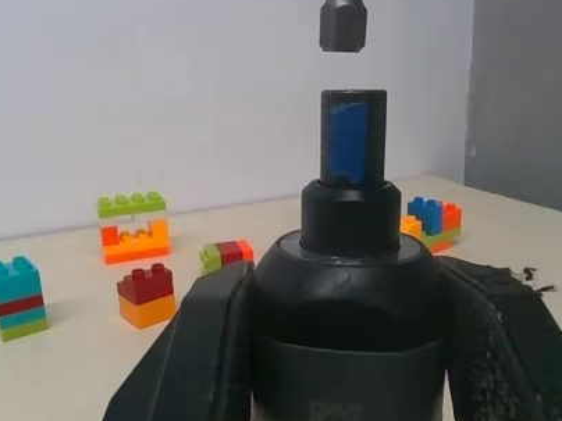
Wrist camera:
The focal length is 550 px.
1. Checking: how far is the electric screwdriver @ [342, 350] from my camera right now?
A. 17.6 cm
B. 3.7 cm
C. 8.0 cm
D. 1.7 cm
C
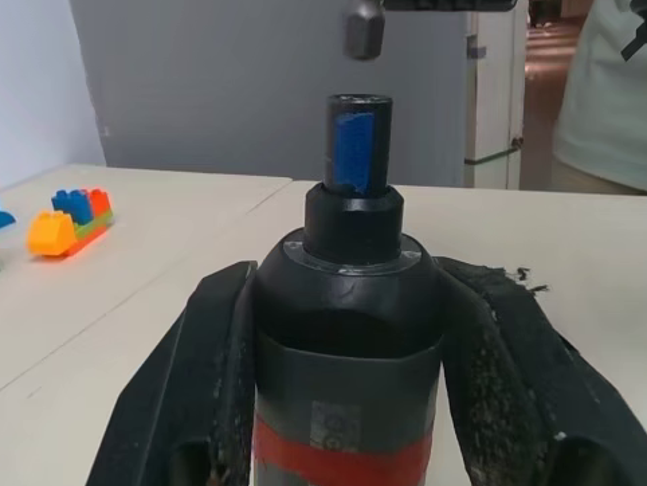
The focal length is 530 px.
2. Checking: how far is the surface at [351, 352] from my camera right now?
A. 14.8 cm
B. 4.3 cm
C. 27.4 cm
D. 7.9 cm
D
